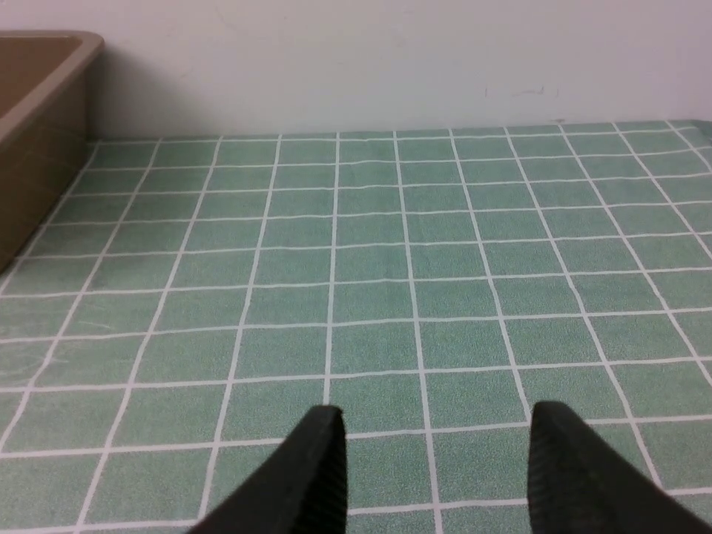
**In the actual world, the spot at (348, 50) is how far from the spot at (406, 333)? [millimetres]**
277 millimetres

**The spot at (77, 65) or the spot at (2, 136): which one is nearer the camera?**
the spot at (2, 136)

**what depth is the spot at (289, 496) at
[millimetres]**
86 millimetres

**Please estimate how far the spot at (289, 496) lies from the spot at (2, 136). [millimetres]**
350 millimetres

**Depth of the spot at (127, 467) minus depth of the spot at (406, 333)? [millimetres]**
-62 millimetres

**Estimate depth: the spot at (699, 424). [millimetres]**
300 millimetres

